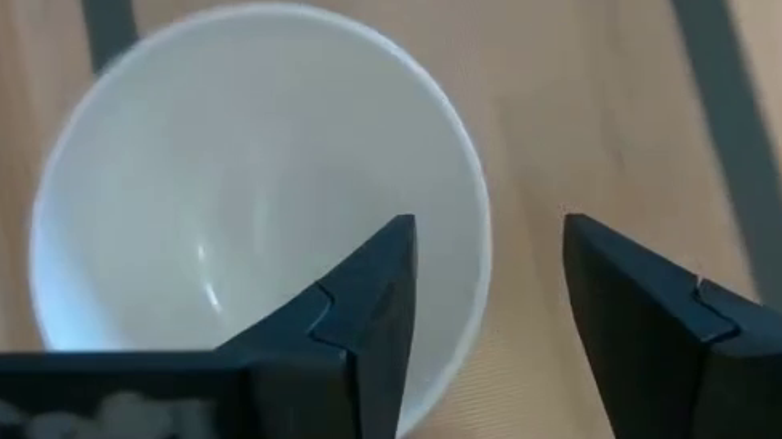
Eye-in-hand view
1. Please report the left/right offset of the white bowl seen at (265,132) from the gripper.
8.9 cm to the left
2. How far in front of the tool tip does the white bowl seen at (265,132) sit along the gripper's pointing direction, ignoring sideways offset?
11.0 cm
